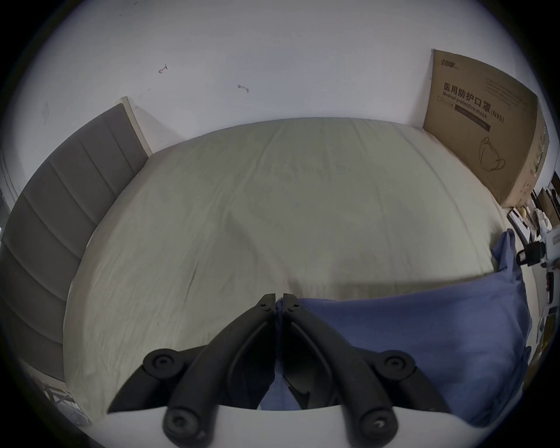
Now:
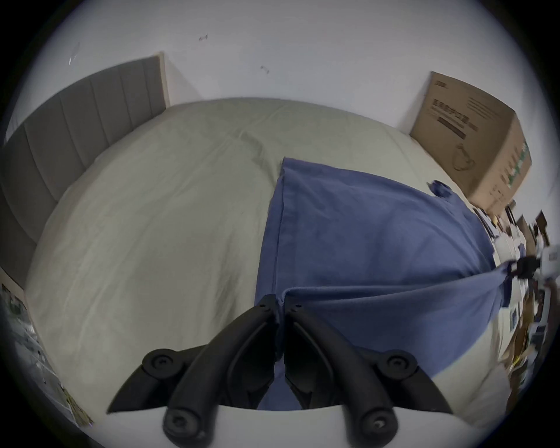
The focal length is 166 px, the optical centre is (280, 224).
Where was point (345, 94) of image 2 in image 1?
[344, 98]
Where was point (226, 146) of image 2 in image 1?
[209, 249]
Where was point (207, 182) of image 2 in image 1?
[200, 334]
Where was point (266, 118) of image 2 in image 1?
[256, 167]
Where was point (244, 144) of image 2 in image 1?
[233, 243]
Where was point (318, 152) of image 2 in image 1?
[338, 235]
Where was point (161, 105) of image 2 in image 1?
[142, 157]
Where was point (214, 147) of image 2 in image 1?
[195, 252]
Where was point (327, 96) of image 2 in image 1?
[323, 104]
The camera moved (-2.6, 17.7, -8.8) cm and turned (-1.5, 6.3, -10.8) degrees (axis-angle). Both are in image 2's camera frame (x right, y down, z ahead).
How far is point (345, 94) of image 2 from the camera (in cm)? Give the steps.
In image 1: (344, 98)
Lens distortion: too large to triangulate
Depth by eye ≈ 65.7 cm
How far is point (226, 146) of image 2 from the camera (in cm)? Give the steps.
In image 1: (209, 249)
Lens distortion: too large to triangulate
Depth by eye ≈ 31.7 cm
